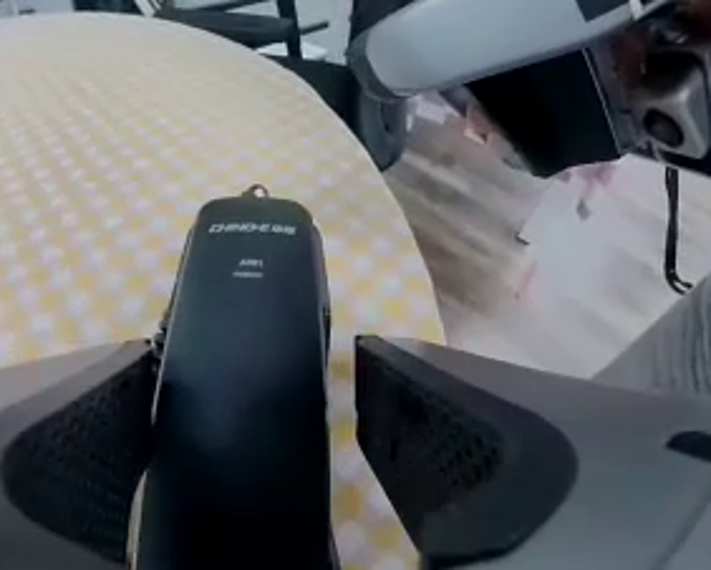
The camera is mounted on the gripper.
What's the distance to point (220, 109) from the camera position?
28.0 centimeters
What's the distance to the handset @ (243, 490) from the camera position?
10.9 centimeters
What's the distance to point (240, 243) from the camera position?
12.0 centimeters
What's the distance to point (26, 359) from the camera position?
14.2 centimeters
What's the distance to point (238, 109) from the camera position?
28.5 centimeters
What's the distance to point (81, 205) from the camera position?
19.5 centimeters
